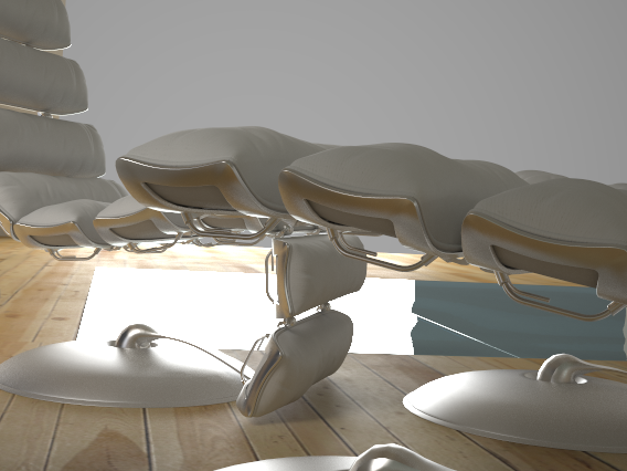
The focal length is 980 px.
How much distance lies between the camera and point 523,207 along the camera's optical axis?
2.44 feet

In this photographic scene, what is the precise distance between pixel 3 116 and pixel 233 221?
52 cm

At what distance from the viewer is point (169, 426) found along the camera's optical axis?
1564 millimetres

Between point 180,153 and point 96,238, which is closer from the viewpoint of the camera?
point 180,153

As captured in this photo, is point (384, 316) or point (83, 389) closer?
point (83, 389)

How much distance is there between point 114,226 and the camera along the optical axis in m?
1.65

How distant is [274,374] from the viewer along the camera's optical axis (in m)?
1.59

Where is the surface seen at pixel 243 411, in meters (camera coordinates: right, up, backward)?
(-0.11, -0.28, -1.60)

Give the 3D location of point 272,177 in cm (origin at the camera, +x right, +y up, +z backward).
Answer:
(-4, 5, -90)

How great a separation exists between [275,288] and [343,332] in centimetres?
212

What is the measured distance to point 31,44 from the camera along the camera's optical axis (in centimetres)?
216

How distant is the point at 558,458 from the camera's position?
152 centimetres

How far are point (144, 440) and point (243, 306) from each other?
1.86 m

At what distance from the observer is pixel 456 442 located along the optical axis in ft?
5.19

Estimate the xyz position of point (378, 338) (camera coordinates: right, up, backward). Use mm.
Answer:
(175, -281, -2726)

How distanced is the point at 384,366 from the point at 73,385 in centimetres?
81

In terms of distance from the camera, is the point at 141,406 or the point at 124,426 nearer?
the point at 124,426

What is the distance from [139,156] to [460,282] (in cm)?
423

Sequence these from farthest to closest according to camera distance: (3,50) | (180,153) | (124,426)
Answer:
(3,50), (124,426), (180,153)

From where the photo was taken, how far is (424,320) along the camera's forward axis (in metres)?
3.25

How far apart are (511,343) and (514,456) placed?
4.28 feet

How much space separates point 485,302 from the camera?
3.99 metres

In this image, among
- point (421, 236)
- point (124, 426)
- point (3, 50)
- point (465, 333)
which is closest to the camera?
point (421, 236)
